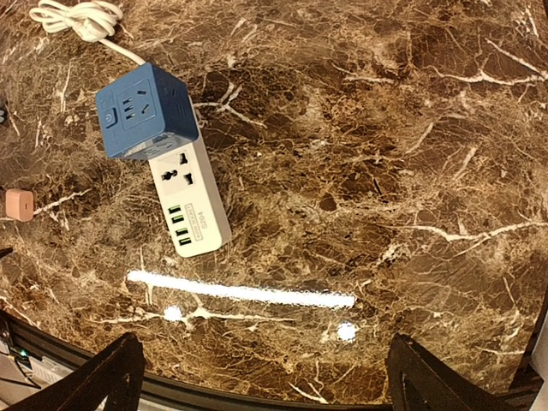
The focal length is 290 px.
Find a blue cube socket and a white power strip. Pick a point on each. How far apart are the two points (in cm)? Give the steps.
Blue cube socket: pixel (145, 113), depth ≈ 19.3 cm
White power strip: pixel (197, 220), depth ≈ 26.0 cm
Gap across the image ≈ 8.3 cm
Depth gap = 26.0 - 19.3 = 6.7 cm
Total distance = √(gap across the image² + depth gap²) = √(8.3² + 6.7²) = 10.7 cm
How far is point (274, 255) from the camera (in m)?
0.28
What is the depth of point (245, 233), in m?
0.29
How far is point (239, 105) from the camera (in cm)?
27.3
